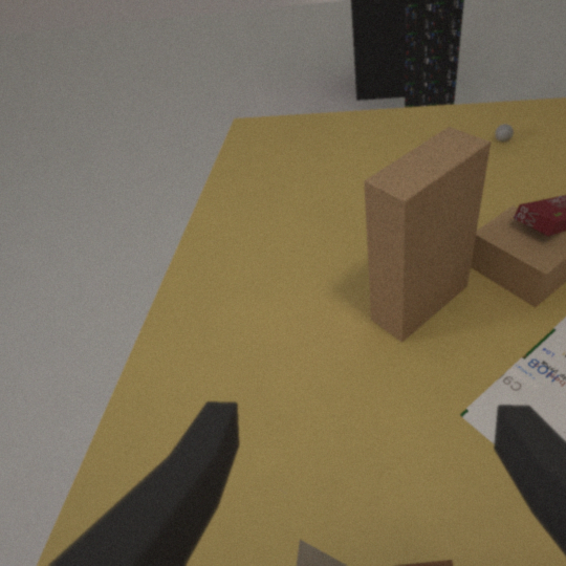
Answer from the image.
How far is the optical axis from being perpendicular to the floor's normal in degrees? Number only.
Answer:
45
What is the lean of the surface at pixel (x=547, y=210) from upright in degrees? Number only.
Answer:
68
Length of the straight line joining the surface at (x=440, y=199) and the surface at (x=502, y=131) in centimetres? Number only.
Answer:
38.2
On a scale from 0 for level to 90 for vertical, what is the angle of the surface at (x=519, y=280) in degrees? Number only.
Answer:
90
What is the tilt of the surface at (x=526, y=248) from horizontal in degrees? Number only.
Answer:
0
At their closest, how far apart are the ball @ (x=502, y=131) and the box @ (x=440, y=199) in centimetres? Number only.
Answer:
28.1
